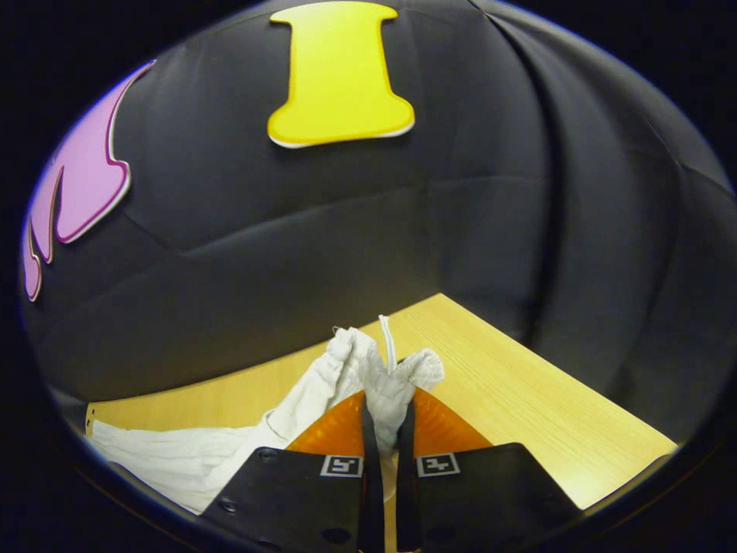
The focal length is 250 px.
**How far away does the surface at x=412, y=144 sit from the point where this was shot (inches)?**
10.4 in, roughly.

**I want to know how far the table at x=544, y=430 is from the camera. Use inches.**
Estimated at 7.4 in.

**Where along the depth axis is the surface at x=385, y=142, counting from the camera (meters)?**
Roughly 0.253 m.

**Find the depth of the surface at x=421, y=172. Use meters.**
Its depth is about 0.292 m.

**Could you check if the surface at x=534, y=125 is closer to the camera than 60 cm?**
yes

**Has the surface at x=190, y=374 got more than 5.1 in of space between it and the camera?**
yes

